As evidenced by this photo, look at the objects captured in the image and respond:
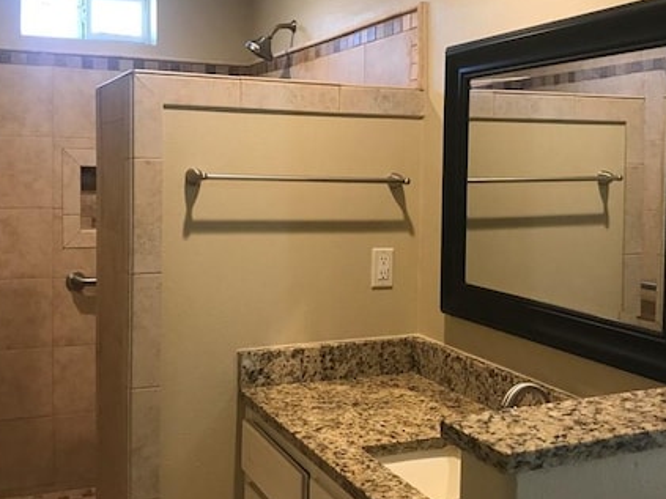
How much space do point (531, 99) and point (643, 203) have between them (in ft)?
1.44

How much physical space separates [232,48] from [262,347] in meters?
2.04

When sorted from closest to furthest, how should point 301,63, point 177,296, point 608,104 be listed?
point 608,104, point 177,296, point 301,63

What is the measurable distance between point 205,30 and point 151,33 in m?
0.25

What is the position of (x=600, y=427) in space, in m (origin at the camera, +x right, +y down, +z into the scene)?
(0.37, 0.25, 1.13)

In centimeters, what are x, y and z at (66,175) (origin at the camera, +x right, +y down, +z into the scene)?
(-119, -33, 349)

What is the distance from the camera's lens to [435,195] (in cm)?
234

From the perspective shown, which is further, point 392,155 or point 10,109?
point 10,109

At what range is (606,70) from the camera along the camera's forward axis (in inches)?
67.1

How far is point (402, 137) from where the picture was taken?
92.5 inches

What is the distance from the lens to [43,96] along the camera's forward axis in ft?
11.2

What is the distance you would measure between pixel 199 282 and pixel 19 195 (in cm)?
169

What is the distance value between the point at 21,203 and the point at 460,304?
2.15 meters

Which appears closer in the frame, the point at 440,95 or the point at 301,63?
the point at 440,95

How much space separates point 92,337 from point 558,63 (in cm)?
254

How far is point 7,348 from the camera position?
3473mm

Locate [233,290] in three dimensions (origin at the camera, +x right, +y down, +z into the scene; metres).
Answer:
(-0.27, 0.11, 2.17)

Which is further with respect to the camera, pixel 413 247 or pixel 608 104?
pixel 413 247

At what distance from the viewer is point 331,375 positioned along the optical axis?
230 centimetres

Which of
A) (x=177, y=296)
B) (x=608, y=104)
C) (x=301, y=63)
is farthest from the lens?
(x=301, y=63)

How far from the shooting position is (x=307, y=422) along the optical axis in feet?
6.26

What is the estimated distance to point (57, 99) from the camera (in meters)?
3.45

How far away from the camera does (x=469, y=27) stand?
7.14ft
